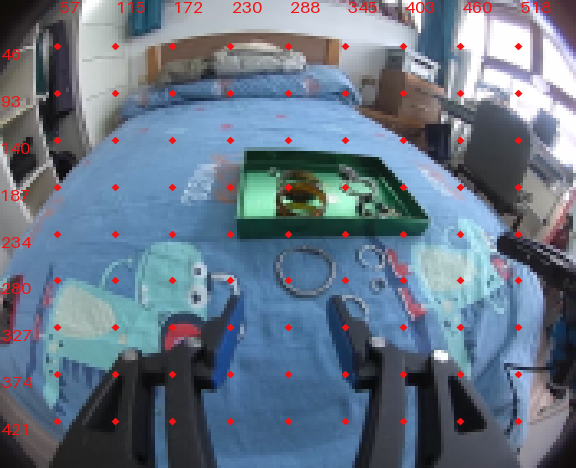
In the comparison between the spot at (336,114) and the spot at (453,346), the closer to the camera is the spot at (453,346).
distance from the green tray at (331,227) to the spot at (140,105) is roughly 1.413 meters
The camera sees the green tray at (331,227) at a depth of 0.292 meters.
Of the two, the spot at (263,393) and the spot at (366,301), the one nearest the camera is the spot at (263,393).
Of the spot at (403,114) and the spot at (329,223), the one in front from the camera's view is the spot at (329,223).
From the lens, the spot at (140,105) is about 0.940 meters away.
